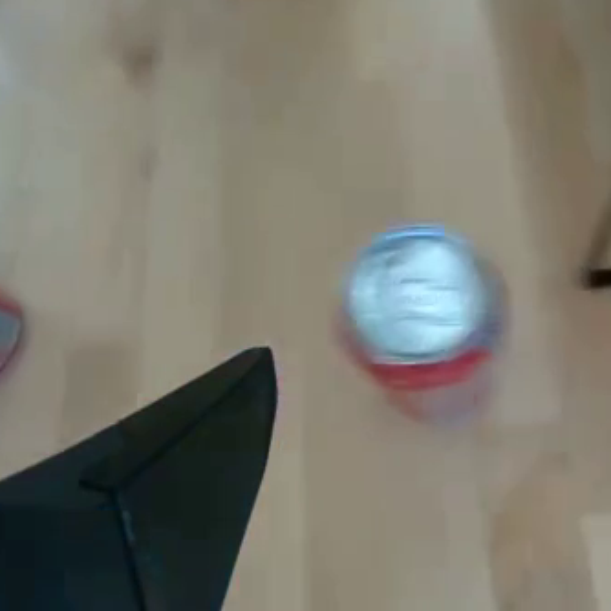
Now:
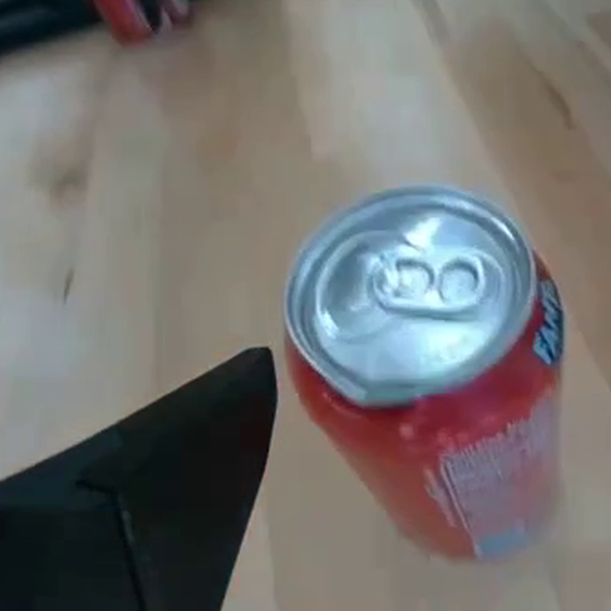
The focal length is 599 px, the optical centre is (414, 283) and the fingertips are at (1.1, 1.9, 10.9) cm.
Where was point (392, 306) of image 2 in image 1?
[405, 309]
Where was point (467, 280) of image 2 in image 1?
[453, 298]
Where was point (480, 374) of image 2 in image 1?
[449, 357]
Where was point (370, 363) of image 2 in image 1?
[386, 339]
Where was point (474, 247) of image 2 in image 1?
[459, 278]
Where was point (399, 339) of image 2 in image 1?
[406, 328]
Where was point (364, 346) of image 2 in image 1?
[384, 328]
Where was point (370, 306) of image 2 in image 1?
[392, 303]
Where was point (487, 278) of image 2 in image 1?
[465, 300]
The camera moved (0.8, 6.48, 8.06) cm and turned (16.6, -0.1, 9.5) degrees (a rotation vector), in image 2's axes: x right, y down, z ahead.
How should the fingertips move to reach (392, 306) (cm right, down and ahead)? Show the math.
Same point in image 1: (405, 309)
Lens distortion: small
Without the rotation = (405, 309) rotated by (-16.6, 0.1, -9.5) degrees = (425, 491)
Shift in y = 491 - 306 = 185 px
Pixels from centre = 491 - 283 = 208 px
Depth = (focal length * move down - pixels from centre * move ahead) / shift = (599 * 6.48 - 208 * 8.06) / 185 = (3881.52 - 1676.48) / 185 = 2205.04 / 185 = 11.9 cm
Right of the camera = (x - centre x) * depth / focal length = (392 - 414) * 11.9 / 599 = -0.4 cm
Down from the camera = (y - centre y) * depth / focal length = (306 - 283) * 11.9 / 599 = 0.5 cm
From the fingertips = (right, down, depth) - fingertips = (-0.4, 0.5, 11.9) - (1.1, 1.9, 10.9) = (-1.5, -1.4, 1.0) cm
If I closed now, would that point be between the fingertips? maybe
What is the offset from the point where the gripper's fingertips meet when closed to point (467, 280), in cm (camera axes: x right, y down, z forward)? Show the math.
Same point in image 1: (453, 298)
Lens distortion: small
Without the rotation = (453, 298) rotated by (-16.6, 0.1, -9.5) degrees = (473, 470)
Shift in y = 470 - 280 = 190 px
Pixels from centre = 470 - 283 = 187 px
Depth = (focal length * move down - pixels from centre * move ahead) / shift = (599 * 6.48 - 187 * 8.06) / 190 = (3881.52 - 1507.22) / 190 = 2374.3 / 190 = 12.5 cm
Right of the camera = (x - centre x) * depth / focal length = (467 - 414) * 12.5 / 599 = 1.1 cm
Down from the camera = (y - centre y) * depth / focal length = (280 - 283) * 12.5 / 599 = -0.1 cm
From the fingertips = (right, down, depth) - fingertips = (1.1, -0.1, 12.5) - (1.1, 1.9, 10.9) = (0.0, -2.0, 1.6) cm
If I closed now, would that point be between the fingertips? no
